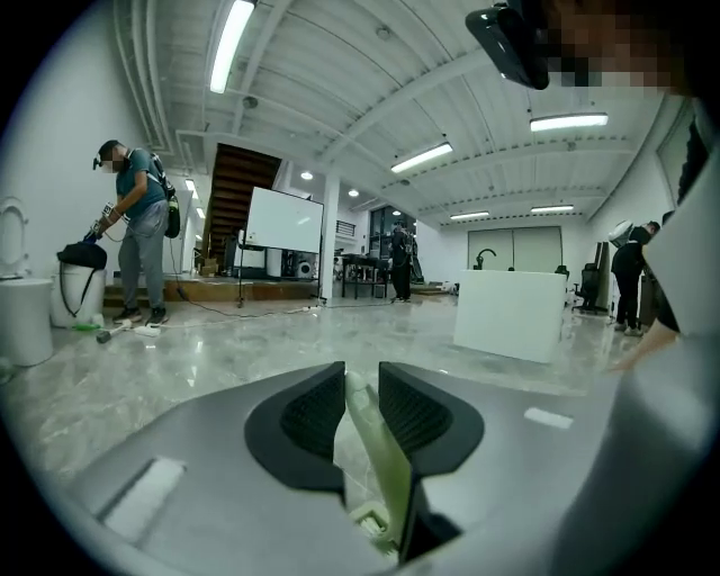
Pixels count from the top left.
Estimate the camera's range to the spot at (470,233). I need it in m. Answer: 5.43 m.
Can you tell if the spot at (390,307) is more than 4 m away from the camera? Write 1 for yes and 0 for no. Answer: 0
Which of the two, the spot at (303,320) or the spot at (214,208), is further from the camera? Answer: The spot at (214,208).
Which is nearer in depth, the spot at (250,250) or the spot at (279,298)? Answer: The spot at (279,298).
